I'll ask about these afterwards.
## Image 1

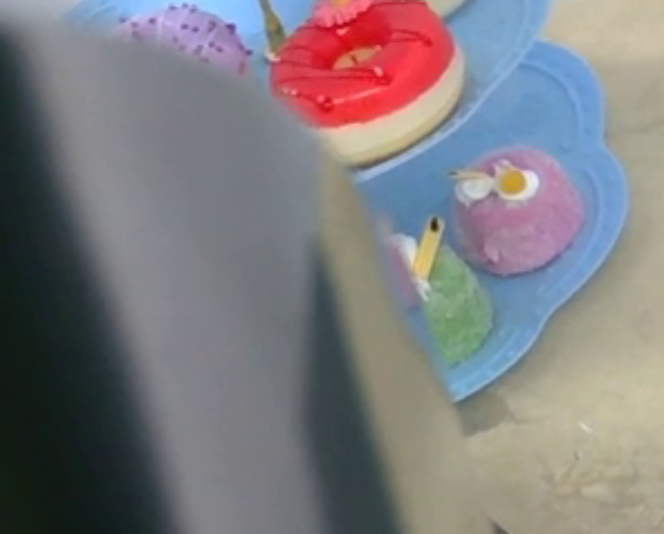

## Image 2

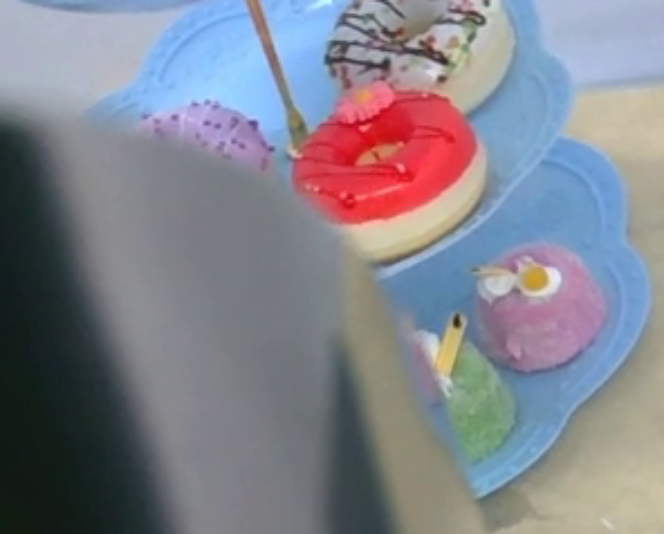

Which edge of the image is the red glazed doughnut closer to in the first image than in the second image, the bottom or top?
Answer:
Top
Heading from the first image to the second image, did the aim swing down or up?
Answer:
Up
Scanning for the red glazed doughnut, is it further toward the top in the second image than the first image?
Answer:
No
